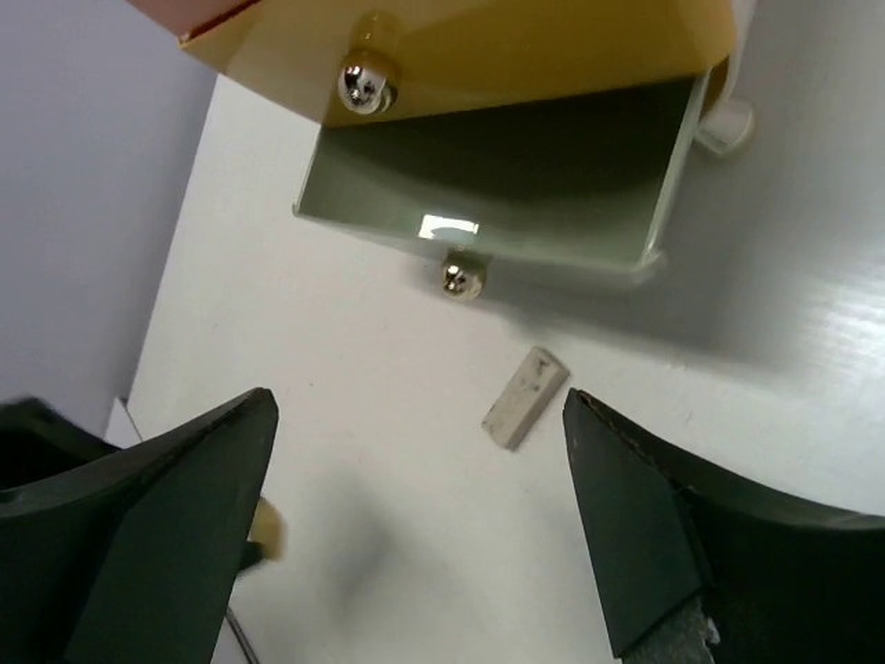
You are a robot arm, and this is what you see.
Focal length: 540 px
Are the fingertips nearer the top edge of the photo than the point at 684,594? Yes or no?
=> yes
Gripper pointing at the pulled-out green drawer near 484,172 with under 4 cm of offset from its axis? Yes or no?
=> yes
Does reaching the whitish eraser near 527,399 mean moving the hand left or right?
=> right
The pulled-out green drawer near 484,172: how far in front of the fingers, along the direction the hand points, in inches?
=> 4.2 in
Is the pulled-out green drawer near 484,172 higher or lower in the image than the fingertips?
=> higher
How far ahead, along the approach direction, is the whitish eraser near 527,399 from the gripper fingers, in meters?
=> 0.070 m
